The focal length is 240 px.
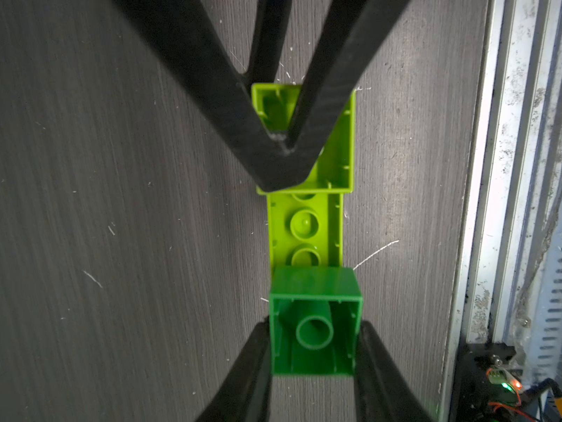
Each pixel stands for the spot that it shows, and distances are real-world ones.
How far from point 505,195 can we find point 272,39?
0.253 m

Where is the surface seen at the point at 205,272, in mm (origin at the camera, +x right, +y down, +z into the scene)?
(-74, 58, 250)

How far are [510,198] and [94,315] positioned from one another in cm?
43.5

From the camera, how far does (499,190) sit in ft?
0.667

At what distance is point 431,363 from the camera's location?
250 millimetres

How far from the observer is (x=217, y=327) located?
0.263 metres

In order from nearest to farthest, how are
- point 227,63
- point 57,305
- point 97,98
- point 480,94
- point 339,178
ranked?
point 227,63, point 339,178, point 480,94, point 97,98, point 57,305

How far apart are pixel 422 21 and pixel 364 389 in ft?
0.816

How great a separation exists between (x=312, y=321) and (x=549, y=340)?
330 millimetres

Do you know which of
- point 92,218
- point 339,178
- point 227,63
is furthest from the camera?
point 92,218

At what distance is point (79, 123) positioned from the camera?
0.229 meters

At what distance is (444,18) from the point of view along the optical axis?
179 millimetres

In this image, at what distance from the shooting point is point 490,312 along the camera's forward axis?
237 mm

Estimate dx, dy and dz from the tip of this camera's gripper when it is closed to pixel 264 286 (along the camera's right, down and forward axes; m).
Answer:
(-0.027, 0.025, 0.151)

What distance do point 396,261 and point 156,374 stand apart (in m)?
0.286

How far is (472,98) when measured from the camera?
0.190 meters

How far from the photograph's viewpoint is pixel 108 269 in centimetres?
25.9

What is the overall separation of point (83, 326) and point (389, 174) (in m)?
0.346

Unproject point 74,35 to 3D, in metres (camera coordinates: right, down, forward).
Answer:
(-0.170, -0.136, 0.213)

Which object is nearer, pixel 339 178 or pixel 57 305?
pixel 339 178

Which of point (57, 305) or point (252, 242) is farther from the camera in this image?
point (57, 305)

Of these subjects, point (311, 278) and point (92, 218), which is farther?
point (92, 218)

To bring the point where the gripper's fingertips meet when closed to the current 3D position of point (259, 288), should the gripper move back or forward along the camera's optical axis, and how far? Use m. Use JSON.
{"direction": "forward", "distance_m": 0.152}

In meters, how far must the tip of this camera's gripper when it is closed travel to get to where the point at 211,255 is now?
0.169

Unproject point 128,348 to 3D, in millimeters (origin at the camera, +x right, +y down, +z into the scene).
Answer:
(-161, 138, 279)

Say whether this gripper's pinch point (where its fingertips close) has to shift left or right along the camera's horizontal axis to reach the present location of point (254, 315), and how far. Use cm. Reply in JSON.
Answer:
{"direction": "left", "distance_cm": 3.8}

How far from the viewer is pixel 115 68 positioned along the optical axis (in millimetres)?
215
